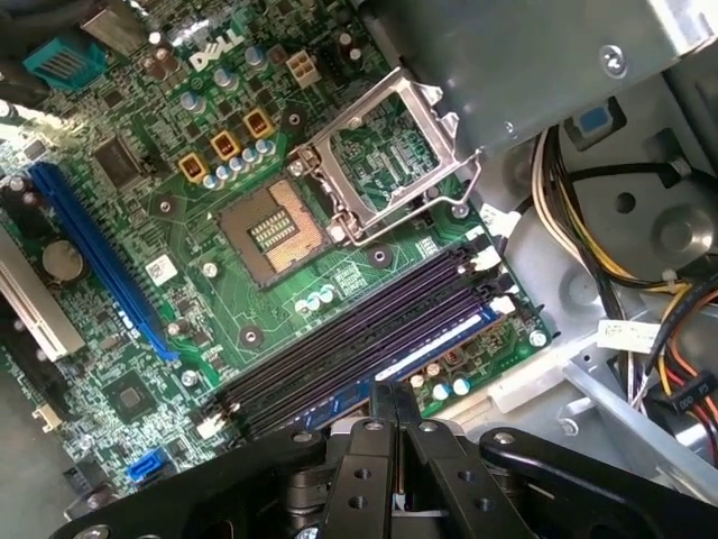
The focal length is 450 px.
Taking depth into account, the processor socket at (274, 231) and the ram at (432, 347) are 0.091 metres apart.
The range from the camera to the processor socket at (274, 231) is 0.212 metres.
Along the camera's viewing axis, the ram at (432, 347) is 0.195 metres out.
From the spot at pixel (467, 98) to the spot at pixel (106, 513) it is 0.155 metres.
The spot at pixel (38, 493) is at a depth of 0.212 metres.
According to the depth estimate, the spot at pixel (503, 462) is 0.104 metres from the camera.
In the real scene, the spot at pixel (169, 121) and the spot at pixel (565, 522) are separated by 0.216 metres, point to point.
